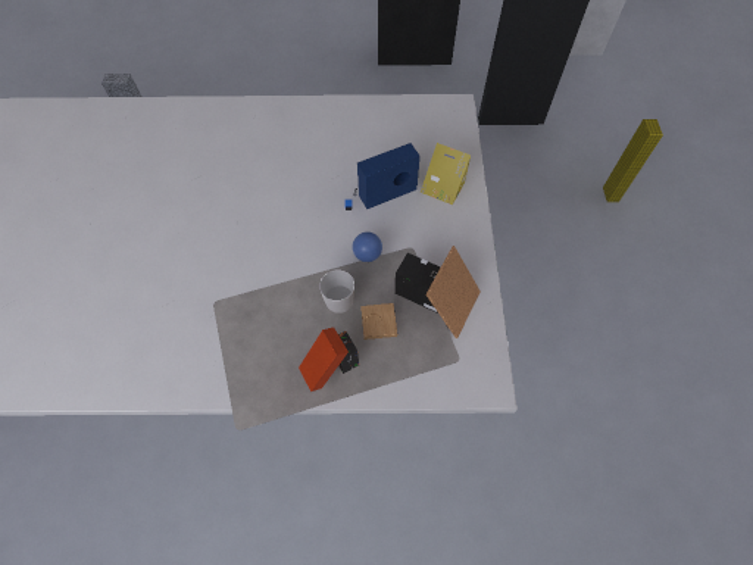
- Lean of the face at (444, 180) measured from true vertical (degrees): 39°
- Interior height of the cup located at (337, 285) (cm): 5.9 cm
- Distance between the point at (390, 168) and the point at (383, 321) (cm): 34.1 cm
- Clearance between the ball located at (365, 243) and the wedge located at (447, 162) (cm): 18.9 cm
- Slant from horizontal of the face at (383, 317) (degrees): 6°
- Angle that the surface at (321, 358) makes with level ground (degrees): 59°
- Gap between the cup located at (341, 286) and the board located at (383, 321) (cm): 1.9 cm
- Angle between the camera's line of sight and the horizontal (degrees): 61°
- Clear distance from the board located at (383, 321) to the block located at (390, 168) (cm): 26.1 cm
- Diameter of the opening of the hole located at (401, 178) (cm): 4.3 cm
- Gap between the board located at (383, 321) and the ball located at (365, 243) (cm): 10.1 cm
